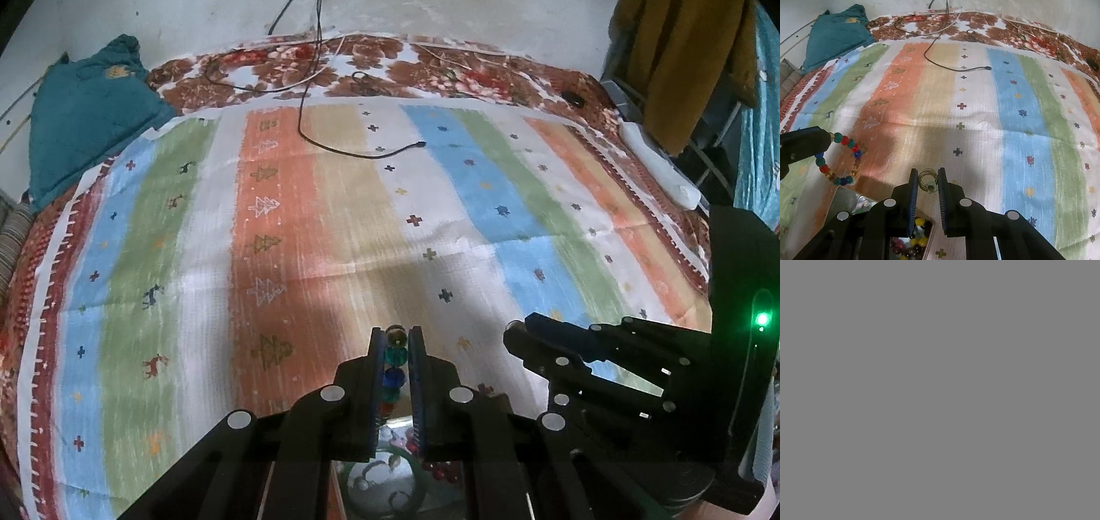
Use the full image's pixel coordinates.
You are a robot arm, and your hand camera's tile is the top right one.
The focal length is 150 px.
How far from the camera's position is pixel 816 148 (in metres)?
0.09

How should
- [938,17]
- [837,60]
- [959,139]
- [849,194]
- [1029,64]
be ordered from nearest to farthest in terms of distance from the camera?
[849,194], [959,139], [1029,64], [837,60], [938,17]

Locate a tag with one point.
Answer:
[928, 182]

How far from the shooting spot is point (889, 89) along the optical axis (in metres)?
0.38

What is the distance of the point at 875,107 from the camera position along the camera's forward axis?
13.45 inches

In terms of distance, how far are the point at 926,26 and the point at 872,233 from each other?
32.21 inches

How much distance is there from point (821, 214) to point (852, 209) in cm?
12.6

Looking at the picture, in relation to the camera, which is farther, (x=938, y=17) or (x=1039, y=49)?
(x=938, y=17)

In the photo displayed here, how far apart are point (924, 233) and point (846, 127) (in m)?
0.28

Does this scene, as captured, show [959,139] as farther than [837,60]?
No

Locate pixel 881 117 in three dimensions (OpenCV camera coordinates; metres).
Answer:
(-0.129, -0.030, 0.325)

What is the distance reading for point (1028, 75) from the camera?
0.42m

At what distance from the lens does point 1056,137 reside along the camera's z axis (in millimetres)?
277

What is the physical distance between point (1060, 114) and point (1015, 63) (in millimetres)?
241

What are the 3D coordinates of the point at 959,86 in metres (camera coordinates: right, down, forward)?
(0.049, -0.109, 0.377)

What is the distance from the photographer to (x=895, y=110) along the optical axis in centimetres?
33.5

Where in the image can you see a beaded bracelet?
(844, 160)

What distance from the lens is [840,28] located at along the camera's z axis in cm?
57.4

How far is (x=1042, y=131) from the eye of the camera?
286 millimetres
